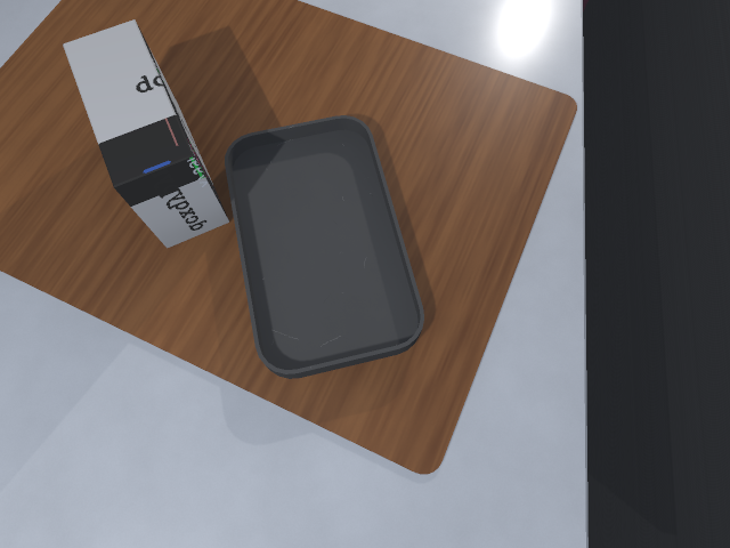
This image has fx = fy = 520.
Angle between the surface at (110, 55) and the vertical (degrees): 90
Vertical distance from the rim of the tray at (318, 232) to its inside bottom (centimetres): 1.3
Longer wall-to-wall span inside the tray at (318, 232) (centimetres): 16.3
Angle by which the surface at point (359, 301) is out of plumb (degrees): 90
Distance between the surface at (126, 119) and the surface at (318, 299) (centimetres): 14.8
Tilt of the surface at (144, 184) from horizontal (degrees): 90
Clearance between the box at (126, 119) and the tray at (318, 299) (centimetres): 0.5
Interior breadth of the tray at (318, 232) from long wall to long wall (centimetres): 9.6
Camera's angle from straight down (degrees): 21
